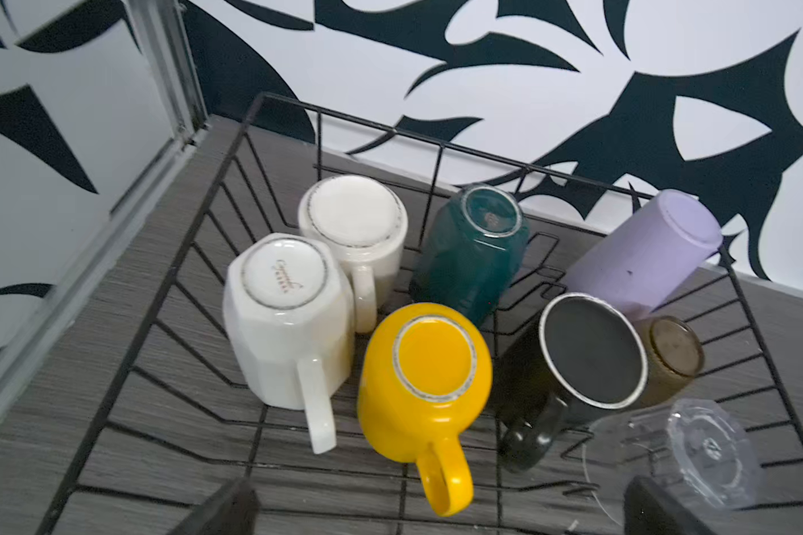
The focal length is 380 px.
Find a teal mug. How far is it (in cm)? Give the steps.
Position in the image: (472, 253)
Edge pixels: (429, 233), (517, 271)
Apparent size = sqrt((517 - 429)**2 + (271 - 233)**2) = 96 px
Real size ~ 7.3 cm
Distance from the camera = focal length * real size / apparent size = 380 * 7.3 / 96 = 28.9 cm
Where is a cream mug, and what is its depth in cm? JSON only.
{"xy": [354, 224], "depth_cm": 27.5}
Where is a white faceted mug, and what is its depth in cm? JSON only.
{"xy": [282, 325], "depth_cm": 19.4}
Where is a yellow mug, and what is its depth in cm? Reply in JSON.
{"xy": [419, 384], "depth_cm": 21.3}
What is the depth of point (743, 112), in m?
0.41
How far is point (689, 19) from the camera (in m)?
0.35
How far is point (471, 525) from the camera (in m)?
0.28
